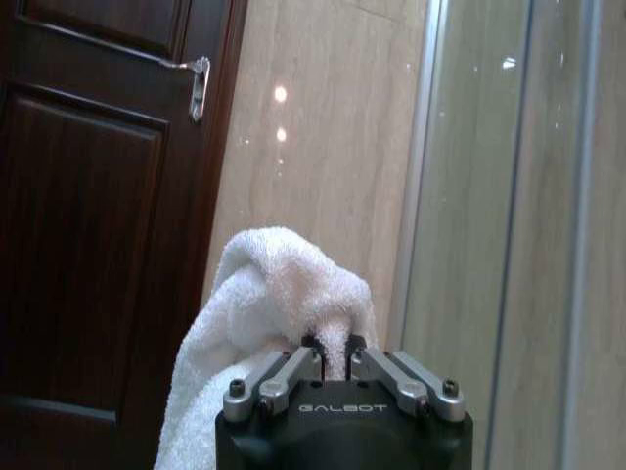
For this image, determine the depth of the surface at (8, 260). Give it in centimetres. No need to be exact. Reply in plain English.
Roughly 82 centimeters.
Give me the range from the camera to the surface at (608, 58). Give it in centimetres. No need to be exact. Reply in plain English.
It's roughly 42 centimeters from the lens.
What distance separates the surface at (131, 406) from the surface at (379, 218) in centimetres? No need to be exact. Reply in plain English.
Roughly 76 centimeters in a straight line.
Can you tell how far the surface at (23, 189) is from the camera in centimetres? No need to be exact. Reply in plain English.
The depth is 83 centimeters.
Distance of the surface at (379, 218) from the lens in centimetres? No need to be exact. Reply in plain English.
84 centimeters or so.
